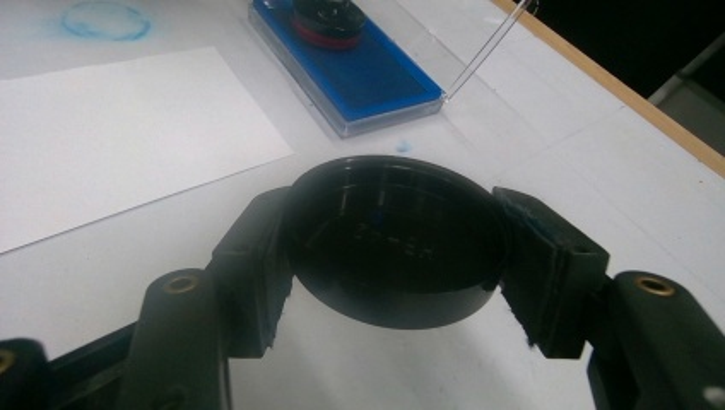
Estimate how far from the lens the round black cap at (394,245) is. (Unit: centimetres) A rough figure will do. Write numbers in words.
eight centimetres

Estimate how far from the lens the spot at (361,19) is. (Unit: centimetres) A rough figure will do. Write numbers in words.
twenty-seven centimetres

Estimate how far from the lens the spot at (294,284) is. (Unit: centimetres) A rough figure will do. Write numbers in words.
seventeen centimetres

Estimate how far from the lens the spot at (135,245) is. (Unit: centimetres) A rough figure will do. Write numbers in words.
sixteen centimetres

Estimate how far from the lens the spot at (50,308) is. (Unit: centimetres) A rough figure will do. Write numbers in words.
fourteen centimetres

